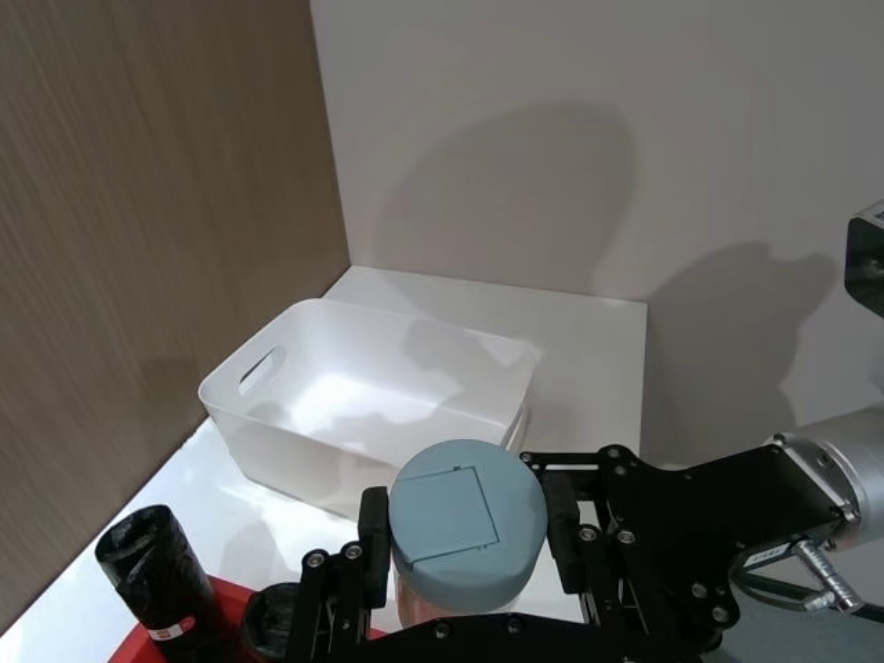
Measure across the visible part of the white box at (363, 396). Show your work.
Physical size ≈ 21.9 cm
Endpoints: (340, 512), (381, 310)
Apparent size = √((381 − 340)² + (512 − 310)²) = 206 px
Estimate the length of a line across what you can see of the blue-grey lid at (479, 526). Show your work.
Physical size ≈ 4.9 cm
Endpoints: (391, 526), (546, 526)
Apparent size = 546 − 391 = 155 px
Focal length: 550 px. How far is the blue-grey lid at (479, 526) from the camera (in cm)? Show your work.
Depth = focal length × physical size ÷ apparent size = 550 × 4.9 ÷ 155 = 17.4 cm
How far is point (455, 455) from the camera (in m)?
0.19
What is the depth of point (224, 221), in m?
0.63
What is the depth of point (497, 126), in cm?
73.1
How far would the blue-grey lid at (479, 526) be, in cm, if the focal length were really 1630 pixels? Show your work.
Depth = focal length × physical size ÷ apparent size = 1630 × 4.9 ÷ 155 = 51.5 cm
